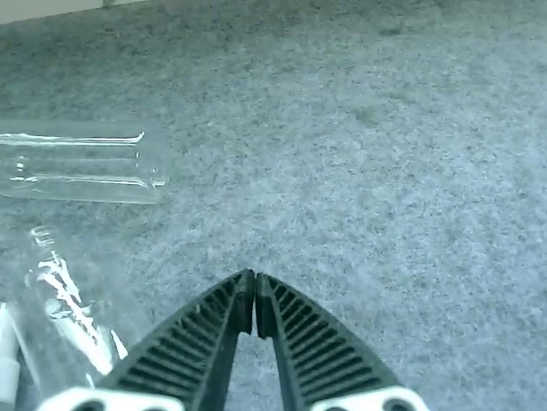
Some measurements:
Estimate the distance from the camera to pixel (x=386, y=214). Answer in centimeters. Round it. Tell me briefly.

20 cm from the camera.

Find which of pixel (x=217, y=262) and pixel (x=133, y=102) lies farther from the camera. Answer in a sentence.

Pixel (x=133, y=102), it's more distant.

is pixel (x=526, y=374) closer than 40 cm to the camera

Yes.

State how much farther from the camera pixel (x=22, y=83) is than pixel (x=30, y=235). Answer in centimeters. Round it. Tell me briefly.

About 8 cm further away.

